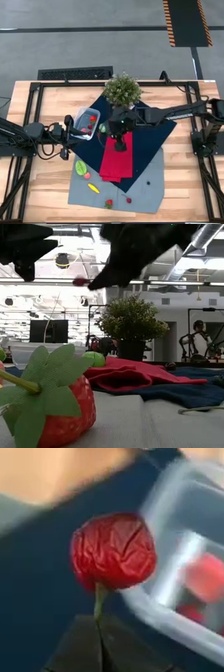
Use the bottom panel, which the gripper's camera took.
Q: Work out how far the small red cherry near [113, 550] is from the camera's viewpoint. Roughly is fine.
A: about 11 centimeters
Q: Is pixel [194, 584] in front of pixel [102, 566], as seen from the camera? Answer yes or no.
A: no
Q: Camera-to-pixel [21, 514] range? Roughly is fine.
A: about 30 centimeters
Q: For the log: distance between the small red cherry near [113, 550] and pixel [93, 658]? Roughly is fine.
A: about 4 centimeters
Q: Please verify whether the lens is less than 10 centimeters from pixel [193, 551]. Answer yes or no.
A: no
